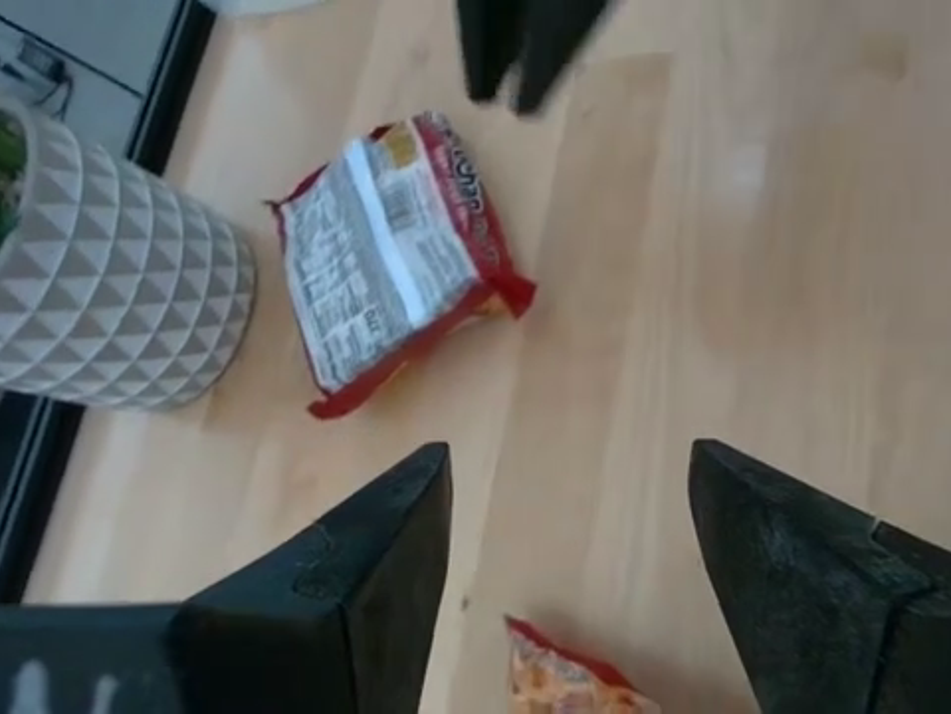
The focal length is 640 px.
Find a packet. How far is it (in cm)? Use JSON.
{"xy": [389, 229], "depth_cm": 28.6}
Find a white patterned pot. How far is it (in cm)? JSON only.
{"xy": [104, 318], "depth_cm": 29.2}
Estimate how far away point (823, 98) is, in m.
0.257
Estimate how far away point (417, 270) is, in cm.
27.4
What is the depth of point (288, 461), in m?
0.325
